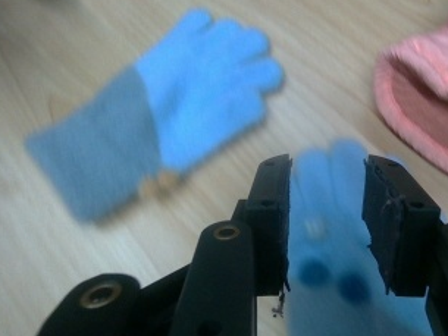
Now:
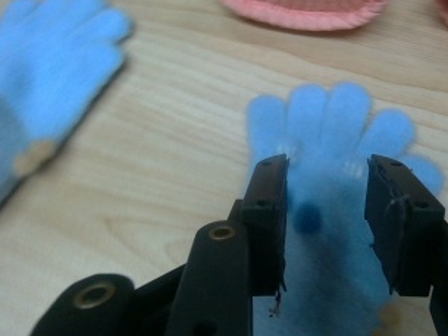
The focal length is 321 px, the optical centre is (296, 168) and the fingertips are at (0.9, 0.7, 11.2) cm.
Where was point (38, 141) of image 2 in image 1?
[167, 168]
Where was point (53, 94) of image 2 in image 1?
[194, 127]
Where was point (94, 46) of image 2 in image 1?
[245, 91]
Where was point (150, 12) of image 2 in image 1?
[303, 72]
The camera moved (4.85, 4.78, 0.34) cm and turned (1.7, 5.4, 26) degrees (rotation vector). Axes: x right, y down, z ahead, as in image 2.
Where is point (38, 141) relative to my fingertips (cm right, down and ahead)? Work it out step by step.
Match in image 1: (167, 168)
Lens distortion: small
Without the rotation = (167, 168) rotated by (-1.7, -5.4, -26) degrees = (147, 244)
Disparity in x = 147 - 38 = 109 px
Pixels from centre = 147 - 296 = -149 px
Depth = (focal length * move right - pixels from centre * move ahead) / disparity = (321 * 4.85 - (-149) * 0.34) / 109 = (1556.85 - (-50.66)) / 109 = 1607.51 / 109 = 14.7 cm
Right of the camera = (x - centre x) * depth / focal length = (38 - 296) * 14.7 / 321 = -11.8 cm
Down from the camera = (y - centre y) * depth / focal length = (141 - 168) * 14.7 / 321 = -1.2 cm
Offset = (right, down, depth) - fingertips = (-11.8, -1.2, 14.7) - (0.9, 0.7, 11.2) = (-12.7, -1.9, 3.5) cm
Between the fingers? no
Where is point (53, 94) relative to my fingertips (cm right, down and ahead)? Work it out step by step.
Match in image 1: (194, 127)
Lens distortion: small
Without the rotation = (194, 127) rotated by (-1.7, -5.4, -26) degrees = (155, 192)
Disparity in x = 155 - 53 = 102 px
Pixels from centre = 155 - 296 = -141 px
Depth = (focal length * move right - pixels from centre * move ahead) / disparity = (321 * 4.85 - (-141) * 0.34) / 102 = (1556.85 - (-47.94)) / 102 = 1604.79 / 102 = 15.7 cm
Right of the camera = (x - centre x) * depth / focal length = (53 - 296) * 15.7 / 321 = -11.9 cm
Down from the camera = (y - centre y) * depth / focal length = (94 - 168) * 15.7 / 321 = -3.6 cm
Offset = (right, down, depth) - fingertips = (-11.9, -3.6, 15.7) - (0.9, 0.7, 11.2) = (-12.8, -4.3, 4.5) cm
Between the fingers? no
